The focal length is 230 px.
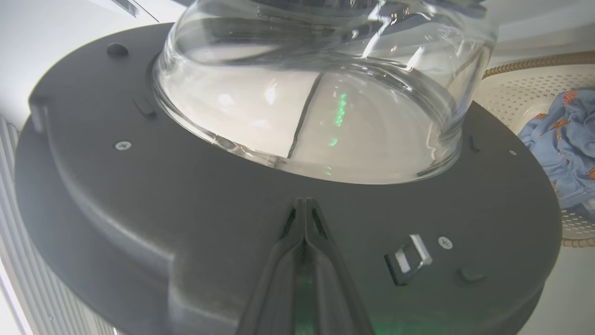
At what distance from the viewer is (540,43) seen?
0.277m

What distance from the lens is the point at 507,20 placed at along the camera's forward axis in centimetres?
26.5

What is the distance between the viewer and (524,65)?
34.7 centimetres

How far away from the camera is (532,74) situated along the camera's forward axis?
359 millimetres

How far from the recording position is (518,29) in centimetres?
26.9

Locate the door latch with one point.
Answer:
[409, 258]

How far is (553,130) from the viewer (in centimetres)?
35.7

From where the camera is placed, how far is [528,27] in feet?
0.847

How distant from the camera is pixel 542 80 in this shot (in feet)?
1.195

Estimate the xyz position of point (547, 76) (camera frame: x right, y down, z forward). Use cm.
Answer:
(41.0, -14.4, 35.3)

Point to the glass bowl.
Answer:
(316, 93)
